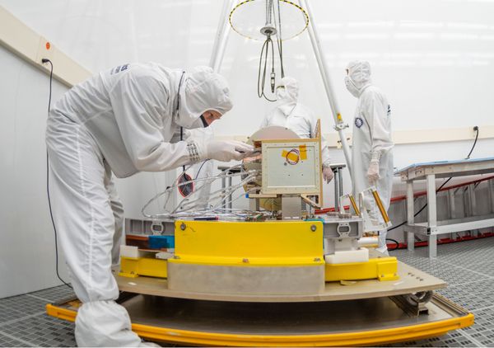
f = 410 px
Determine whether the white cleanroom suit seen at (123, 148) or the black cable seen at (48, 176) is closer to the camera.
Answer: It looks like the white cleanroom suit is nearer.
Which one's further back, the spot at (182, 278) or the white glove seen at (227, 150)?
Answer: Probably the white glove seen at (227, 150).
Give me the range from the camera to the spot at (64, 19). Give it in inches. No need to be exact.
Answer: 103 inches.
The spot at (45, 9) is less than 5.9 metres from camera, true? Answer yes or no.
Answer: Yes
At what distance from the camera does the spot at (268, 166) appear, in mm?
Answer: The spot at (268, 166) sits about 1955 millimetres away.
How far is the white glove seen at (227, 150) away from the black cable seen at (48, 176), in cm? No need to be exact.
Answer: Approximately 120 centimetres.
